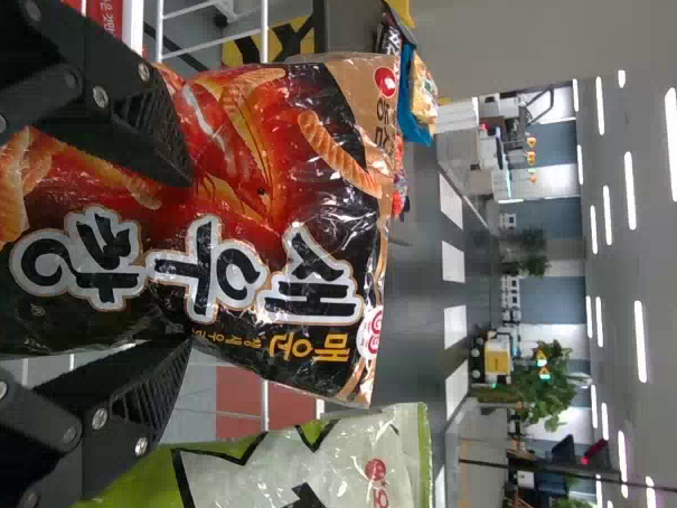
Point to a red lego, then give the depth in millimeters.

No red lego visible

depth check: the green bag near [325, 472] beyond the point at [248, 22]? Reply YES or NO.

NO

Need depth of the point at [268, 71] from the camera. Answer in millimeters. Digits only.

184

